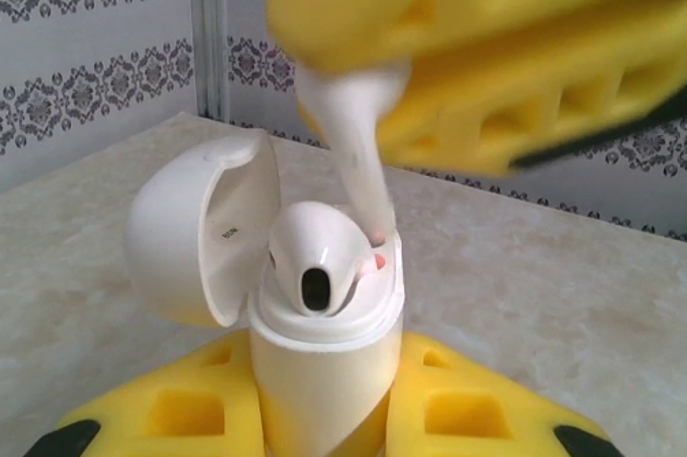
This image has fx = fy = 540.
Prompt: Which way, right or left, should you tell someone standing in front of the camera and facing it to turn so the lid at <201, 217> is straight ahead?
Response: Right

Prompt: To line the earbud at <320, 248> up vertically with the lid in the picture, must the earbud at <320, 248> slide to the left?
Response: Yes

